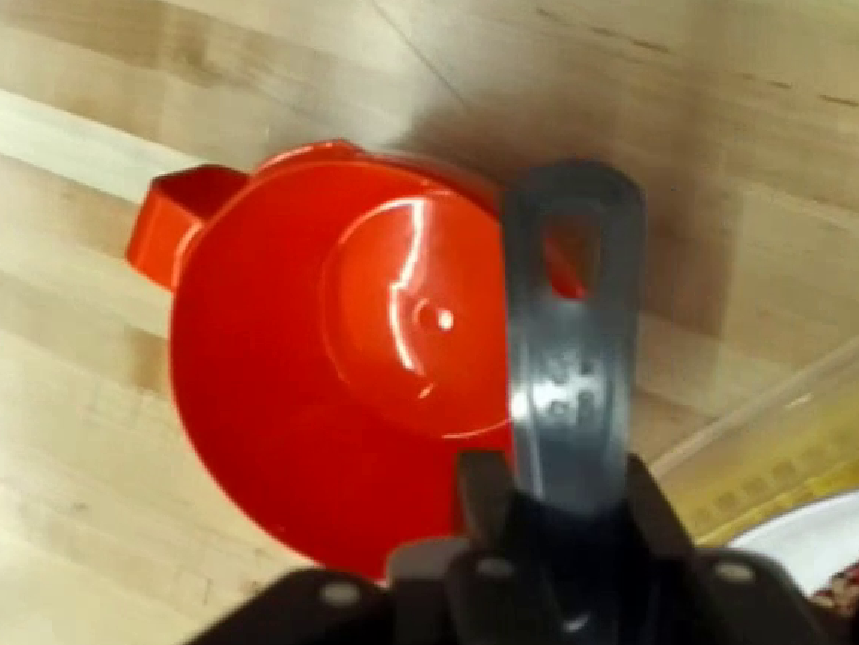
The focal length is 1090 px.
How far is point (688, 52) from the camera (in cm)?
34.0
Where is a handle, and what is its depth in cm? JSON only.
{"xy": [570, 332], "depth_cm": 14.6}
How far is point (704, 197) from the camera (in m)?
0.354
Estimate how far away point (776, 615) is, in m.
0.120
